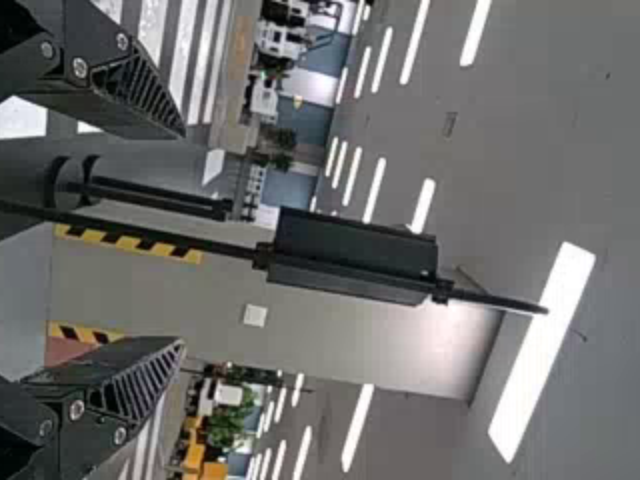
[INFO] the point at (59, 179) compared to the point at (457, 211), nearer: point at (59, 179)
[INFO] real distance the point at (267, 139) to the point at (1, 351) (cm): 720
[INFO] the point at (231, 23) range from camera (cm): 579
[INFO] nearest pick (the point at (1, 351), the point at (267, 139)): point at (1, 351)
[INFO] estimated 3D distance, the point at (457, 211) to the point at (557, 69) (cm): 130
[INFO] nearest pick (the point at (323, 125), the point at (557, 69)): point at (557, 69)
